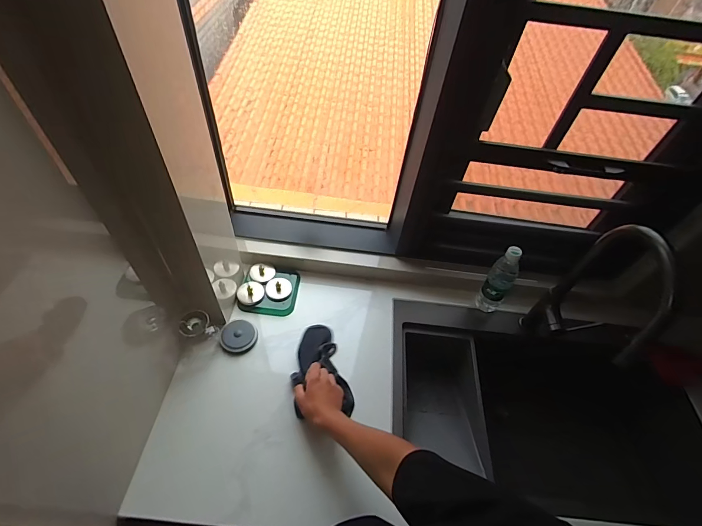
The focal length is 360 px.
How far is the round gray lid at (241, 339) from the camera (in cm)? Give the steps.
Endpoints: (219, 336), (258, 336)
Actual size ~ 9.2 cm
Size in pixels = 258 - 219 = 39 px
Depth = focal length * actual size / size in pixels = 360 * 9.2 / 39 = 84.9 cm
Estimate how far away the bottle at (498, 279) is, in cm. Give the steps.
Endpoints: (518, 247), (482, 311)
Actual size ~ 19.0 cm
Size in pixels = sqrt((518 - 482)**2 + (311 - 247)**2) = 73 px
Depth = focal length * actual size / size in pixels = 360 * 19.0 / 73 = 93.7 cm
